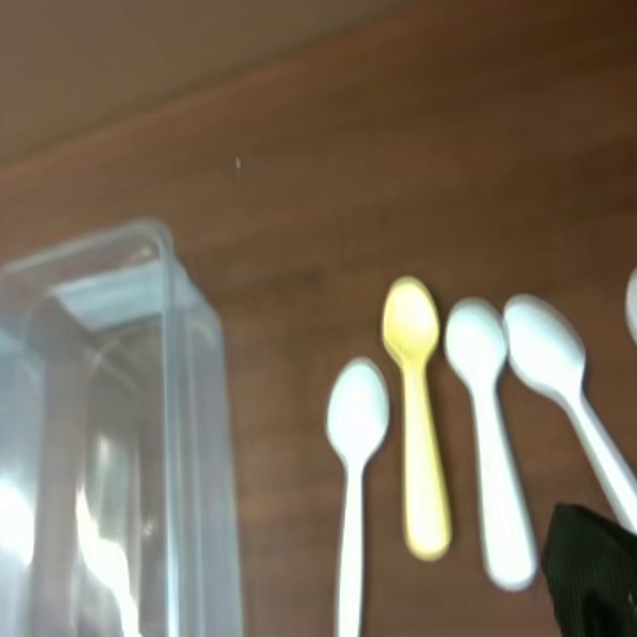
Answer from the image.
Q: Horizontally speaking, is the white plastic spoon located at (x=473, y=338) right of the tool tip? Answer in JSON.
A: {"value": true}
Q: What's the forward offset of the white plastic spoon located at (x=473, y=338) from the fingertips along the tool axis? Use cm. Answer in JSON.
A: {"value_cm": 23}
